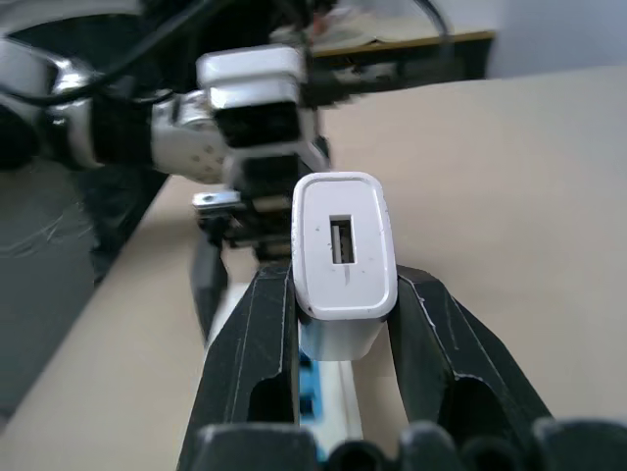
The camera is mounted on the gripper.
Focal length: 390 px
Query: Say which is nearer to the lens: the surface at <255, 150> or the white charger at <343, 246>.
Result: the white charger at <343, 246>
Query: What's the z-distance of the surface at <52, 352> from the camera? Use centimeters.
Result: Estimated at 21.2 cm.
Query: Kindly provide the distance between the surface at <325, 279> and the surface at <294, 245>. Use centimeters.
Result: ~1.1 cm
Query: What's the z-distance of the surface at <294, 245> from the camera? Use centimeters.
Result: Looks like 8.8 cm.
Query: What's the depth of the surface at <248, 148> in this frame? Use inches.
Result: 7.6 in from the camera.
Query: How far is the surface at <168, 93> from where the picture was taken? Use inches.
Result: Close to 10.0 in.
